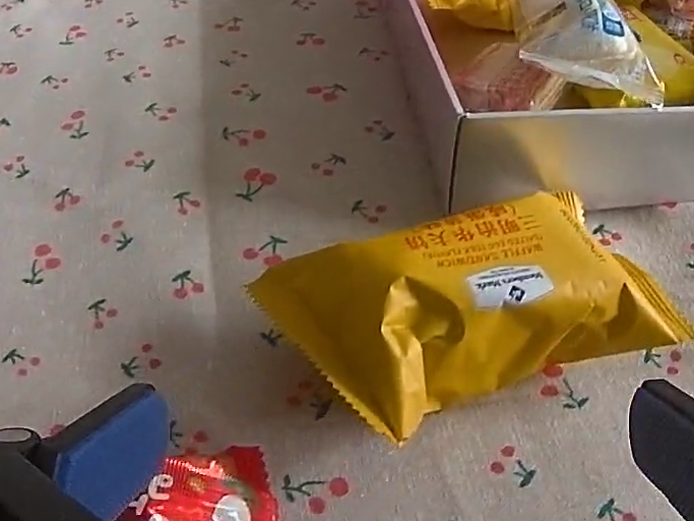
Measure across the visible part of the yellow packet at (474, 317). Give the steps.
Real size ~ 5.2 cm
Edges: (440, 220), (499, 389)
Size in the image = sqrt((499 - 440)**2 + (389 - 220)**2) = 179 px
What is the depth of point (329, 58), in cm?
35.2
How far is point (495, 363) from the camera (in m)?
0.209
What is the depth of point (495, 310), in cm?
19.8
